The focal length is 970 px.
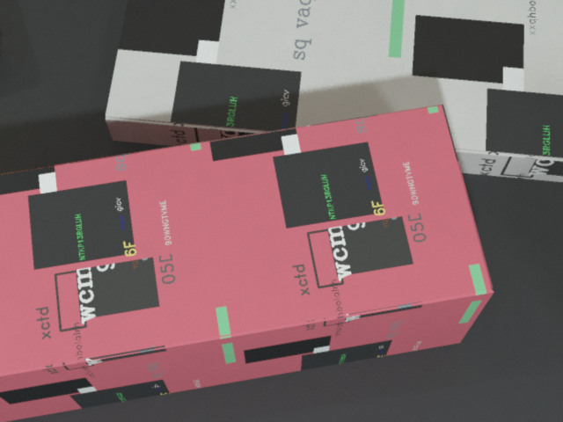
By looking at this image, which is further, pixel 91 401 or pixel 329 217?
pixel 91 401

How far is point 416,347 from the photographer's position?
387mm

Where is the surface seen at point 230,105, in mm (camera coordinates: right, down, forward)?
(-21, -45, 411)

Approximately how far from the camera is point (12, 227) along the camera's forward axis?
0.338 m

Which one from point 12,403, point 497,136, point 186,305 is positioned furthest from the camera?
point 497,136

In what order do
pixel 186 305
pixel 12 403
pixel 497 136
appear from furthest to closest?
pixel 497 136, pixel 12 403, pixel 186 305

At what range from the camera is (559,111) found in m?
0.410

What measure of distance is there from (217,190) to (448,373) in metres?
0.124

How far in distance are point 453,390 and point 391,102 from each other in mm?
122

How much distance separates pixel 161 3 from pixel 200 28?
0.022 metres

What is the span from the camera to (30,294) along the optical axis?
32.8 centimetres

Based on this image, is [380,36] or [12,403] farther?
[380,36]

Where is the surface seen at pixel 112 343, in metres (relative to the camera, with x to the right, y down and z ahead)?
(-0.056, 0.044, 0.322)

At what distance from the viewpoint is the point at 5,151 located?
0.426 meters

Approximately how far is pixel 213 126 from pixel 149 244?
88mm

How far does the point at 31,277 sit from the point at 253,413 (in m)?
0.107

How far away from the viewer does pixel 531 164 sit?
408 millimetres

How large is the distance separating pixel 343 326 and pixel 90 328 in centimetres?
8.6

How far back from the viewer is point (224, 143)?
13.77 inches

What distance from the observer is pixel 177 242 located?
33.5 cm

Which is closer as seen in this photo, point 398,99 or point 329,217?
point 329,217

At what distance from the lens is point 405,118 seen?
0.354 meters

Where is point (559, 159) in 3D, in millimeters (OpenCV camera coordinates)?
(115, -21, 402)
